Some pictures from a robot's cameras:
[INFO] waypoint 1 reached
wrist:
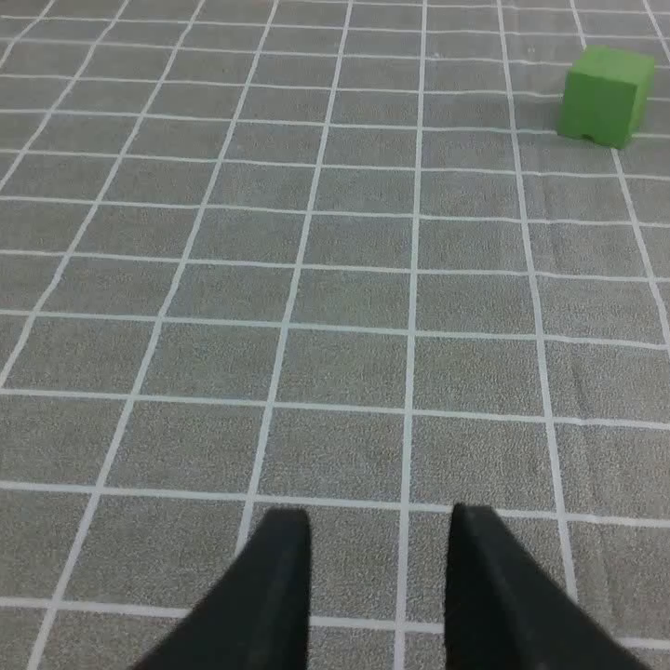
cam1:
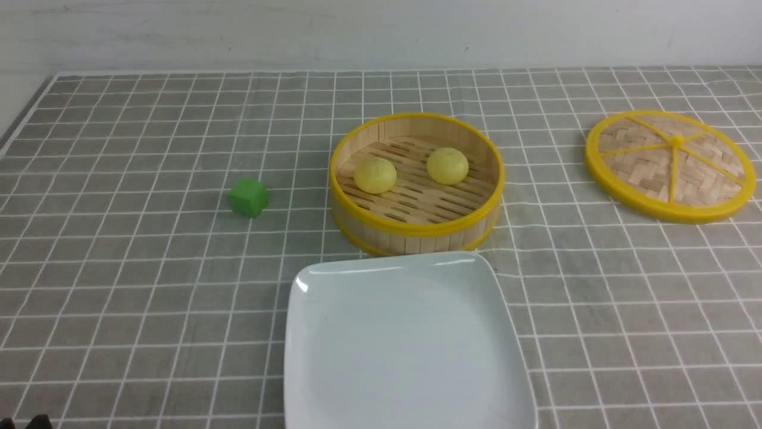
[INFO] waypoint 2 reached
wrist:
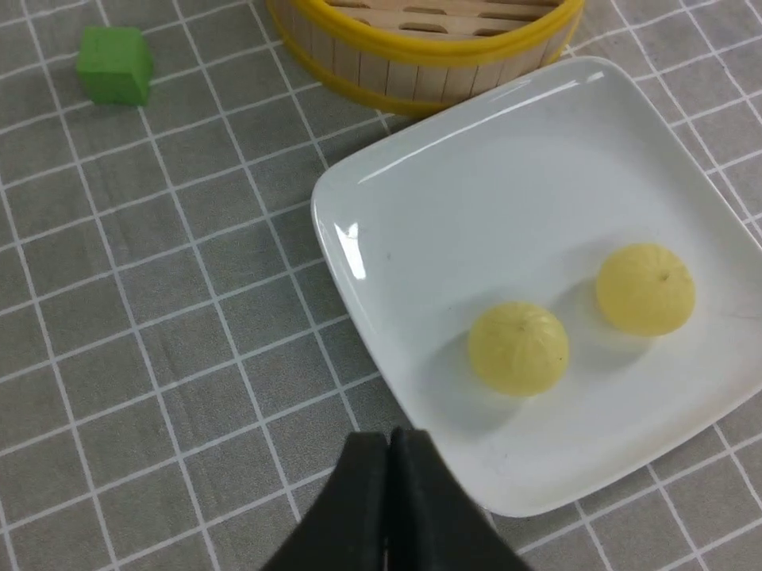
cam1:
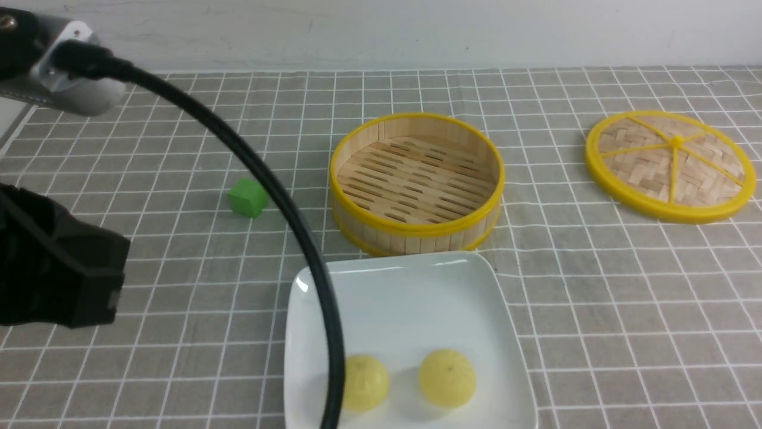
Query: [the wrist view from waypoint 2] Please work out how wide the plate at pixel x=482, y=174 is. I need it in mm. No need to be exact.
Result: It measures about 242 mm.
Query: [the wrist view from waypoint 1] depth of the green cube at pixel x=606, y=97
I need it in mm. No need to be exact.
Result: The depth is 418 mm.
